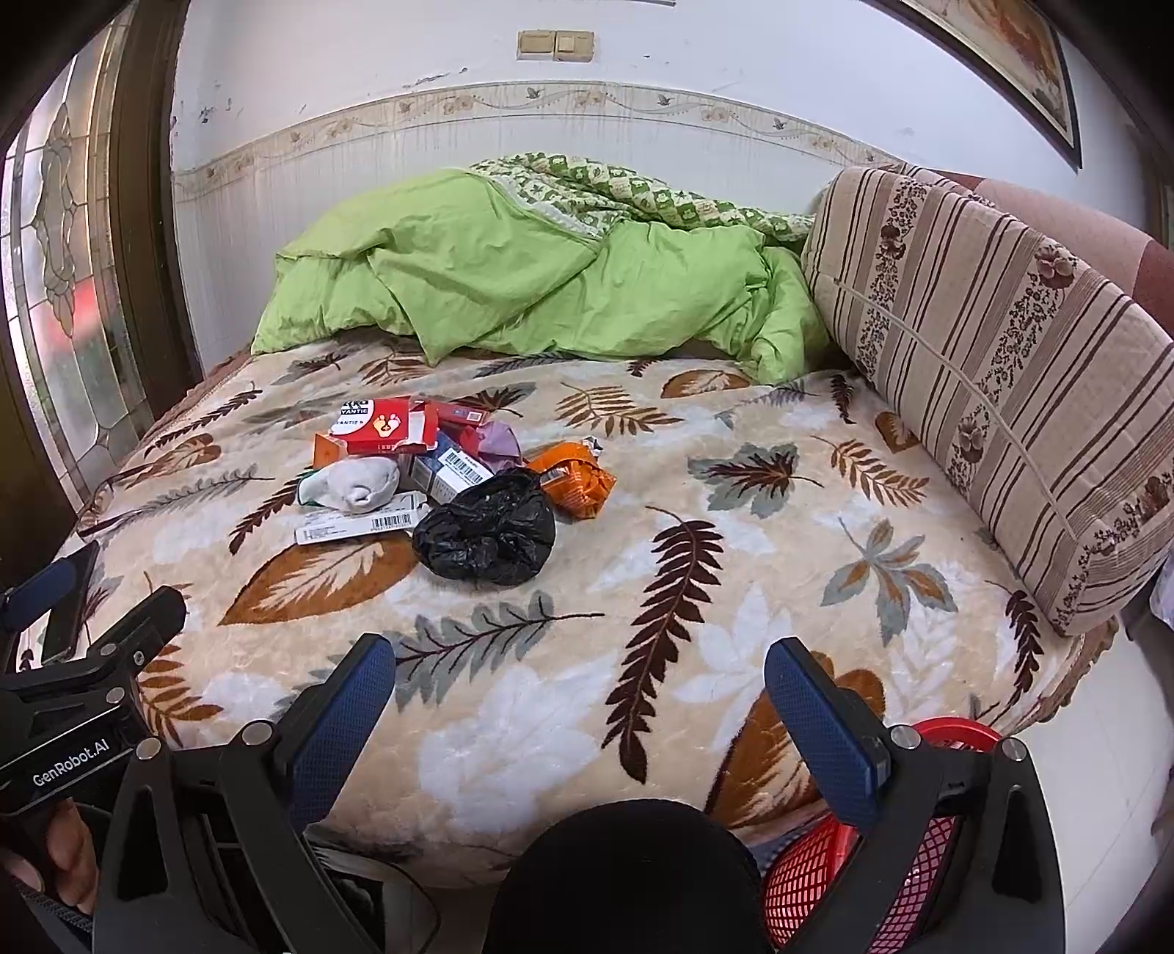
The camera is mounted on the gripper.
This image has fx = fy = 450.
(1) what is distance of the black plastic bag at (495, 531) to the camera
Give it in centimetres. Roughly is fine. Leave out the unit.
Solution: 32
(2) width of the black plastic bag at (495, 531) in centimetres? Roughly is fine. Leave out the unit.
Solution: 10
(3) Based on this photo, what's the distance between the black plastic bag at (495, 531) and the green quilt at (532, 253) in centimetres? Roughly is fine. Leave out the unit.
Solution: 57
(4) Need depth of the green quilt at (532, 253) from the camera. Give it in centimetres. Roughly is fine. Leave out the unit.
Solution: 67
